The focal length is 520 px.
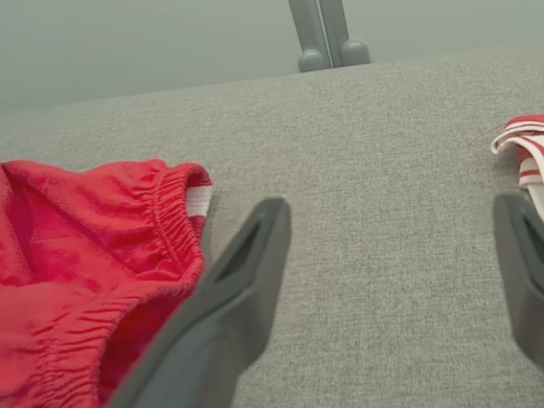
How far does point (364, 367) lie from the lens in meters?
0.205

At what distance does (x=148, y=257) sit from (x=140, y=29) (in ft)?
1.583

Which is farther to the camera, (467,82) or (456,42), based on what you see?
(456,42)

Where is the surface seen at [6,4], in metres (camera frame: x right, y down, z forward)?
(-0.317, -0.242, 0.672)

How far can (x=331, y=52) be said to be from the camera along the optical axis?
0.632 meters

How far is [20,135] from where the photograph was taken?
0.450 meters

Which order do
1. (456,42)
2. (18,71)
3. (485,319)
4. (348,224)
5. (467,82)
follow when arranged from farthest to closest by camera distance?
1. (18,71)
2. (456,42)
3. (467,82)
4. (348,224)
5. (485,319)

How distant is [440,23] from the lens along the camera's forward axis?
58.7 centimetres

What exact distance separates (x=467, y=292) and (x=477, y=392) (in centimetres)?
4.4

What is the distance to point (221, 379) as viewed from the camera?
0.262 feet

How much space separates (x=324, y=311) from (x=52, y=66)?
24.51 inches

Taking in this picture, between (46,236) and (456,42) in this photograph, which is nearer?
(46,236)

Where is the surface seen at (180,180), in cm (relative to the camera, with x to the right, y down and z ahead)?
(-4.4, -1.2, 27.0)

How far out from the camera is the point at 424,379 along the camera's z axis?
0.195 m

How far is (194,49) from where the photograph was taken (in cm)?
66.9

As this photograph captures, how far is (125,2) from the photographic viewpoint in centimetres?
64.3

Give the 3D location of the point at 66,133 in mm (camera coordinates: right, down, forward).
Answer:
(-156, -55, 429)

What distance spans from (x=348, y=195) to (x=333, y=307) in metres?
0.072

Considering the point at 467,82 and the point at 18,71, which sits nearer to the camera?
the point at 467,82

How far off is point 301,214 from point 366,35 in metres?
0.412

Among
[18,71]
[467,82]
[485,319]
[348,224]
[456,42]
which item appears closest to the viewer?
[485,319]

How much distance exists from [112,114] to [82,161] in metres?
0.071

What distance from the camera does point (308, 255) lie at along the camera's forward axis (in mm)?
253
